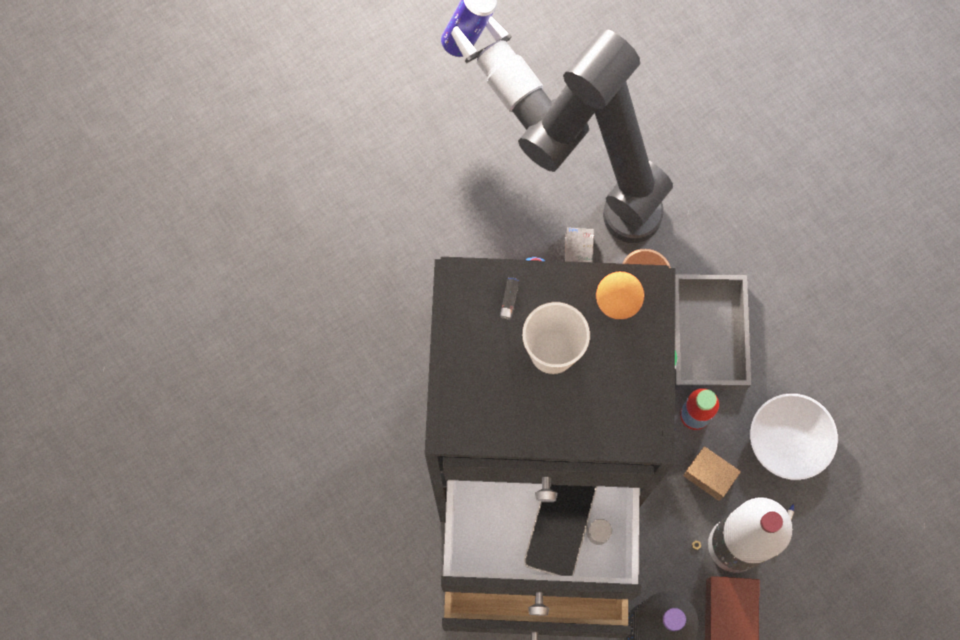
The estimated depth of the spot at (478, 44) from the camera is 8.4 ft.
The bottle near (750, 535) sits 6.8 ft from the camera.
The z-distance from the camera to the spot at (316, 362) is 7.9 ft.
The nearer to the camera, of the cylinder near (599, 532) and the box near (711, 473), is the cylinder.
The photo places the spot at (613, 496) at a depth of 6.4 ft.
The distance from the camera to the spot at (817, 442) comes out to 7.7 ft.
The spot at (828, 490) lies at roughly 7.7 ft from the camera.
